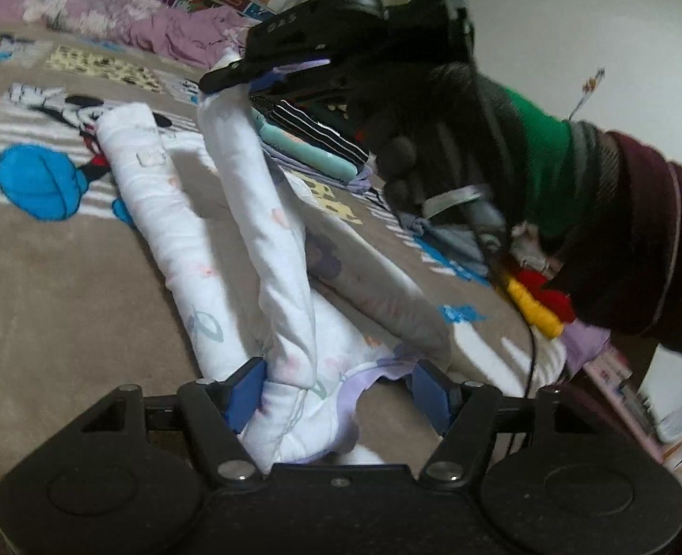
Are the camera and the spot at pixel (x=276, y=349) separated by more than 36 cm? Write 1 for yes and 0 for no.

0

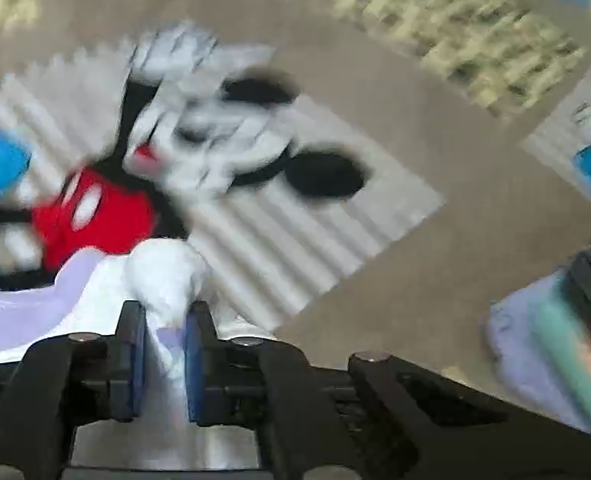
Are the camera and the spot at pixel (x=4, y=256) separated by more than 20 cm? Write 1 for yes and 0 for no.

1

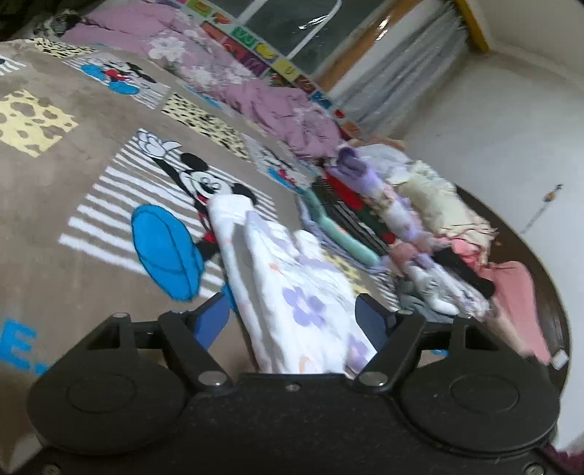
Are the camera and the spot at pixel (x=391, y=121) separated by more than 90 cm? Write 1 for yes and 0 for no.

1

